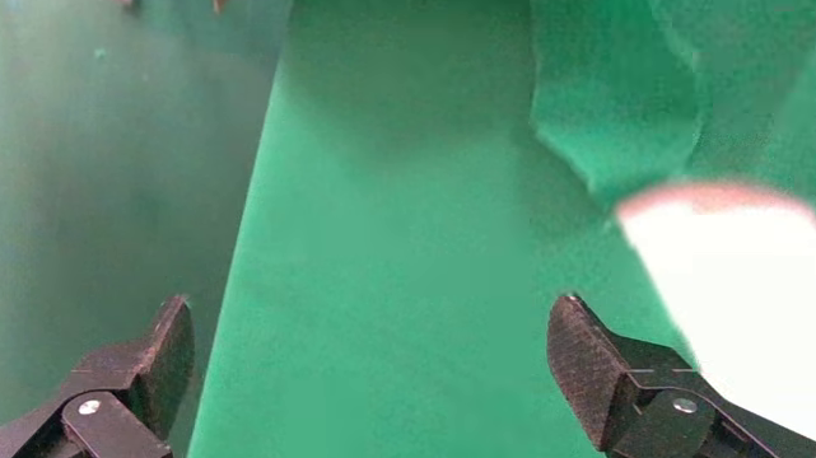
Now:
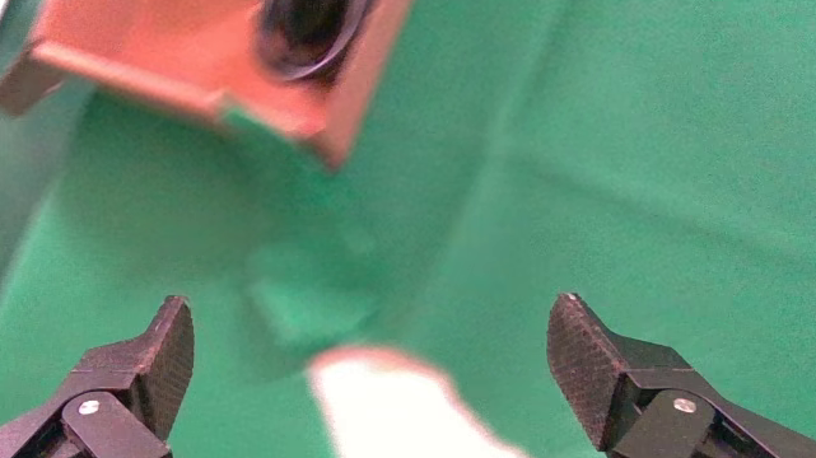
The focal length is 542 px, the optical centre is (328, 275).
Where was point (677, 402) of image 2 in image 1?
on the gripper
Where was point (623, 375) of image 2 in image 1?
on the gripper
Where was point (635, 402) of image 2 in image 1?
on the gripper
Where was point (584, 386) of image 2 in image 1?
on the gripper
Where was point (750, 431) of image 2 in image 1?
on the gripper
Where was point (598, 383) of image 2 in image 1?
on the gripper
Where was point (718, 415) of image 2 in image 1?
on the gripper
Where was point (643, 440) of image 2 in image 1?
on the gripper
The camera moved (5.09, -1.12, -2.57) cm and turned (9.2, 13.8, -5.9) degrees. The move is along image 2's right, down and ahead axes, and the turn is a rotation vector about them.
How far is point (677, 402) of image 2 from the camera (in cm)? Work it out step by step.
In image 1: it moves with the camera, so can't triangulate
Depth by eye: about 10.5 cm
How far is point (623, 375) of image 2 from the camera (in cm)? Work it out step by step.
In image 1: it moves with the camera, so can't triangulate
Depth by eye: about 11.7 cm
